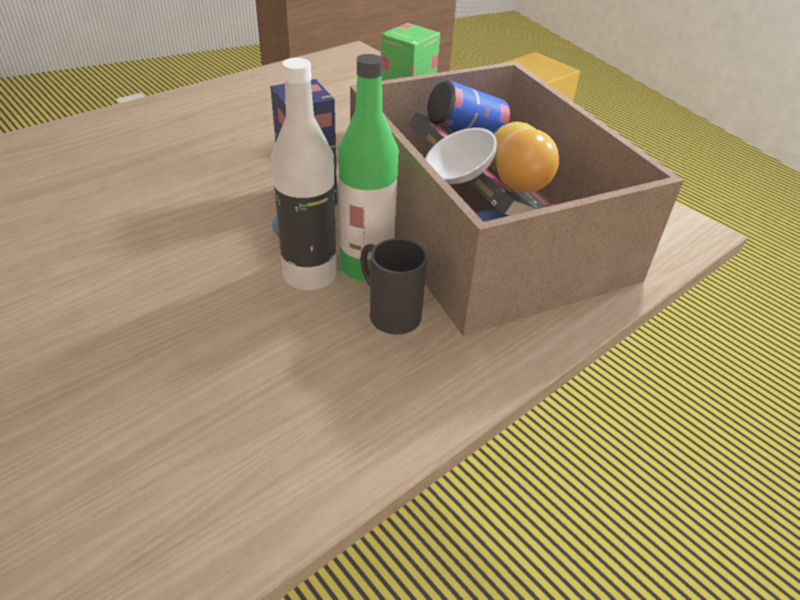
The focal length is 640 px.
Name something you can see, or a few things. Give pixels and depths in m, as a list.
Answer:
- can [466, 108]: 0.962 m
- bottle [304, 187]: 0.778 m

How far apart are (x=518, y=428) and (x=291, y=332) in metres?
1.186

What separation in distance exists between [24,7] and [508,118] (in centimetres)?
328.6

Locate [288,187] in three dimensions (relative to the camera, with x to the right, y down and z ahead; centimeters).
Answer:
(-13.5, -13.6, 78.1)

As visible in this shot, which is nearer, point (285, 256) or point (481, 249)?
point (481, 249)

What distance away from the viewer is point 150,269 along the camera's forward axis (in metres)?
0.905

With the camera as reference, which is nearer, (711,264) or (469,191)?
(711,264)

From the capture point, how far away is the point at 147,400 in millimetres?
735

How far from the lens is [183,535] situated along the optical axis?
2.024 feet

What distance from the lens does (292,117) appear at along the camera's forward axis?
2.435 feet

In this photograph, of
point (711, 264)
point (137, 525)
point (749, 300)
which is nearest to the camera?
point (137, 525)

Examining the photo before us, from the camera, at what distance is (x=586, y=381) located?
200.5 centimetres

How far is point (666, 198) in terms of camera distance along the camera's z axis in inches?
32.68

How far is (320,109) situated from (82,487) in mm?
577

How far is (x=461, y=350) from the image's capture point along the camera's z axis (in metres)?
0.816

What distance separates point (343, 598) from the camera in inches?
58.21

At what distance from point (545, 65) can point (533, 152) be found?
1654 mm

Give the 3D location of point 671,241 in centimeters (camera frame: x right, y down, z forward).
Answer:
(42.6, -9.2, 101.2)
